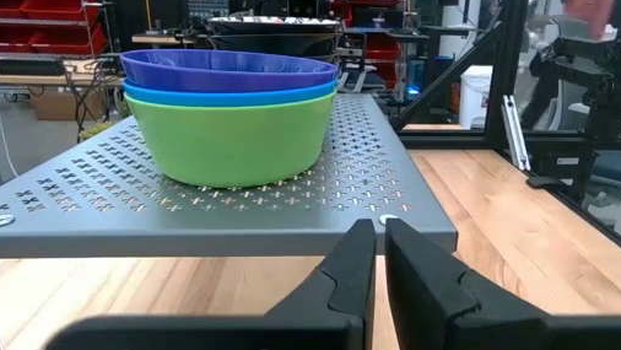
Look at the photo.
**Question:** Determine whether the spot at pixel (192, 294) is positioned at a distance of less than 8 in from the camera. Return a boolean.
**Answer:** false

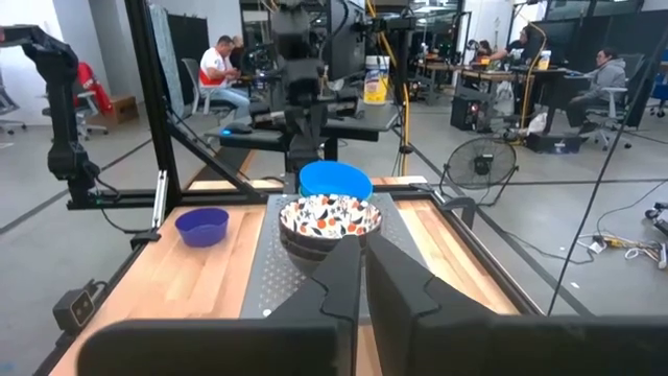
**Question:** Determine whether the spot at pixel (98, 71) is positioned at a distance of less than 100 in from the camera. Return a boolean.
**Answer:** false

